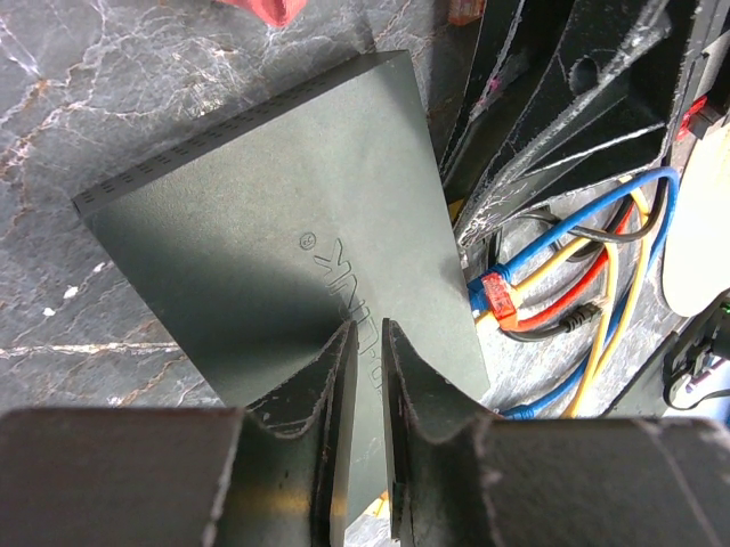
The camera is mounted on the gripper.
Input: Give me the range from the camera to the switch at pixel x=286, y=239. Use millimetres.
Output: 127 mm.
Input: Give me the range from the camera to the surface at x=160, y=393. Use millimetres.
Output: 146 mm.
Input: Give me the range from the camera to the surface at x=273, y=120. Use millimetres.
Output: 114 mm.
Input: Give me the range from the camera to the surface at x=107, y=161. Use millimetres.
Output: 117 mm.
